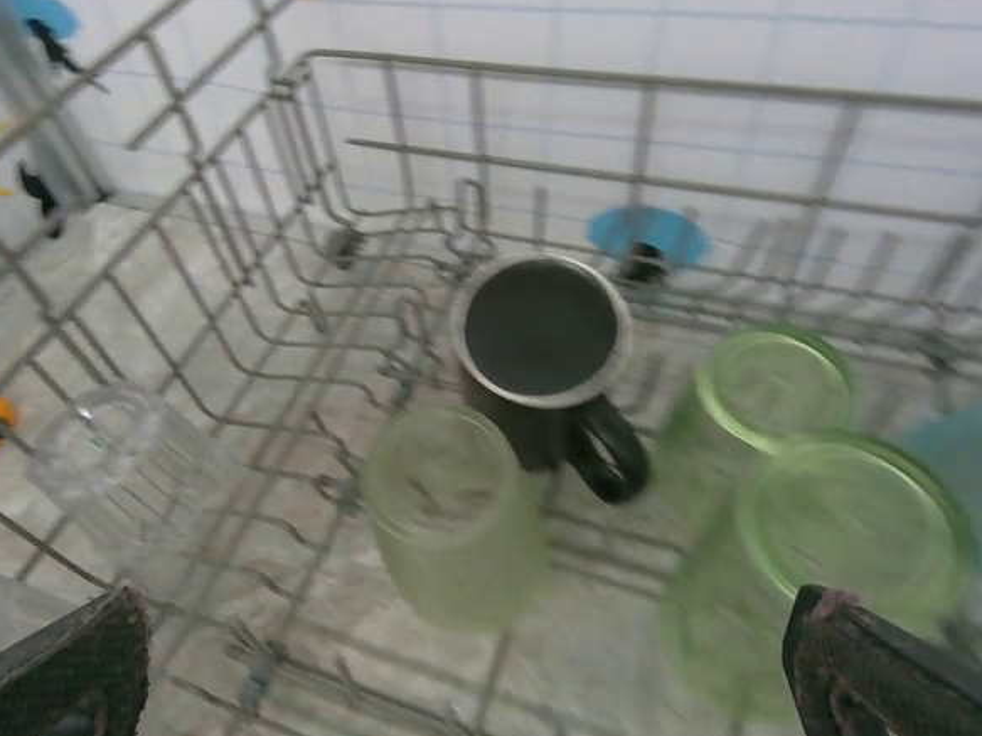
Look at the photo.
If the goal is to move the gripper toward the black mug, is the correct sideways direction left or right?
Right.
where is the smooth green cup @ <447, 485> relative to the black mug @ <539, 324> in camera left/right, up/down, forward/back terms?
4.2 cm to the left, then 6.5 cm down, then 6.0 cm back.
